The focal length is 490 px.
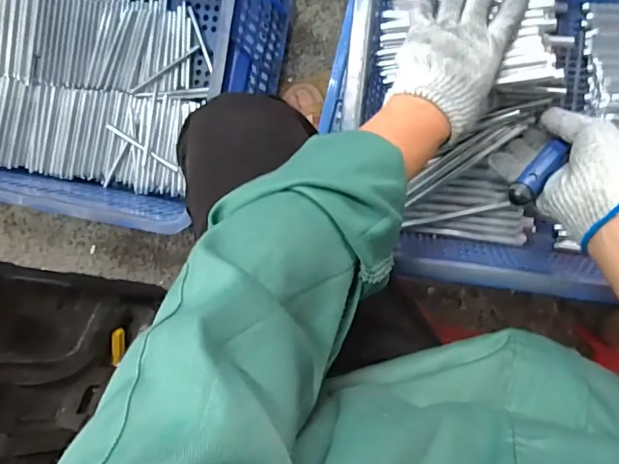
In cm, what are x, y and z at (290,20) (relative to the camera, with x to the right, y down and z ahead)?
(-3.1, -36.7, 81.9)

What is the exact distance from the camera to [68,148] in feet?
2.790

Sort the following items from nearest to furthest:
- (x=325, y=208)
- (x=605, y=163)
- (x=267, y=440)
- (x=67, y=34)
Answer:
(x=267, y=440)
(x=325, y=208)
(x=605, y=163)
(x=67, y=34)

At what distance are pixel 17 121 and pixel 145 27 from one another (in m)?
0.269

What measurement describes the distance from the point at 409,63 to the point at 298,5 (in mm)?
516

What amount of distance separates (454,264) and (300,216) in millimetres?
216

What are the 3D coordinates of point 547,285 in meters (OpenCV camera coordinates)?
(0.214, 0.046, 0.433)

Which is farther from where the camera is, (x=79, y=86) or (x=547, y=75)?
(x=79, y=86)

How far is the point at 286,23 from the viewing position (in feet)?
2.660

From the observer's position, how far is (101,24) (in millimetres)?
850

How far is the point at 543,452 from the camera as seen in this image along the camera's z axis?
0.243 m

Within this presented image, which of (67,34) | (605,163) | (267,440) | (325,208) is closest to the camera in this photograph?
(267,440)

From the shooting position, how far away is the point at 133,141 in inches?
33.00

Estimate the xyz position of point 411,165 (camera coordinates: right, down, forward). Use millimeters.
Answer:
(76, -50, 356)

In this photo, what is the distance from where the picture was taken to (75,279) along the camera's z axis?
2.479ft

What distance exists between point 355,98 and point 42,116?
62.9 cm

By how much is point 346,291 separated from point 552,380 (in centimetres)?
18.5

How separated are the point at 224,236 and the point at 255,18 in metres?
0.537

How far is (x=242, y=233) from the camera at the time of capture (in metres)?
0.268

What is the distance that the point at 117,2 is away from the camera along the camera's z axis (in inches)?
34.14

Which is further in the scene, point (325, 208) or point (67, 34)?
point (67, 34)

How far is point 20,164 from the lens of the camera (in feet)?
2.782

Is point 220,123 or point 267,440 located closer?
point 267,440
